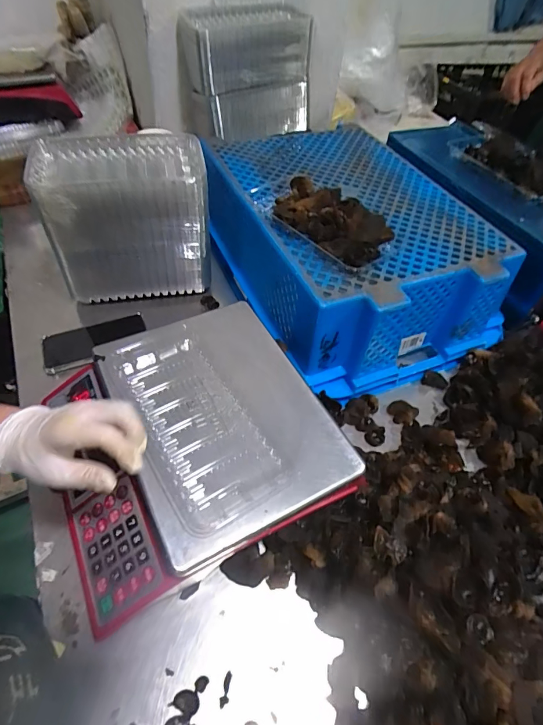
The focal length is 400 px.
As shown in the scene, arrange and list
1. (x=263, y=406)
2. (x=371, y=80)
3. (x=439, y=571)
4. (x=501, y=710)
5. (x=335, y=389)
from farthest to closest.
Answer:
(x=371, y=80)
(x=335, y=389)
(x=263, y=406)
(x=439, y=571)
(x=501, y=710)

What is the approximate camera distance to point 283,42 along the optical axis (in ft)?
2.594

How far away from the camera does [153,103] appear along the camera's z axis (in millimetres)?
900

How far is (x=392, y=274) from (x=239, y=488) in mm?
360

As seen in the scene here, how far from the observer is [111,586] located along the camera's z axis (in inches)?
15.29

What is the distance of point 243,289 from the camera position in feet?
2.405

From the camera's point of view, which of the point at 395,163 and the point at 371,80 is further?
the point at 371,80

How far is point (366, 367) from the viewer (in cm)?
58.9

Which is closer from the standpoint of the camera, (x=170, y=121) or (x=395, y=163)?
(x=395, y=163)

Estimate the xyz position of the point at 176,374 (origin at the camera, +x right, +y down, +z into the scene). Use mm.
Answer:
(-115, 15, 483)

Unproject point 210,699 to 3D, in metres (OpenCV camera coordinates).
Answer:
(-0.058, 0.319, 0.378)

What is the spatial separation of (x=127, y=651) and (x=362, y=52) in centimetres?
153.8

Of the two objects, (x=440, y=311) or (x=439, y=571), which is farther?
(x=440, y=311)

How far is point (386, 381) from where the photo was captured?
0.621 meters

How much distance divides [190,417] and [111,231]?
336 millimetres

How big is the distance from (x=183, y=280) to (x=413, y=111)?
1.433 m

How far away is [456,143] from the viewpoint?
2.958ft

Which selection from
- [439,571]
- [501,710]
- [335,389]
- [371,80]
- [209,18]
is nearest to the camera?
[501,710]

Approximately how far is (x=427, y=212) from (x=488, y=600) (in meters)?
0.595

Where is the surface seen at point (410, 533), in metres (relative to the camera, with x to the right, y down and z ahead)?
(0.152, 0.186, 0.434)

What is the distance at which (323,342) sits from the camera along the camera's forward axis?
1.811 feet

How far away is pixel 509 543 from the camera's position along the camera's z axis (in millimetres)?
441

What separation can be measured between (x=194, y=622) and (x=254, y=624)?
63 millimetres
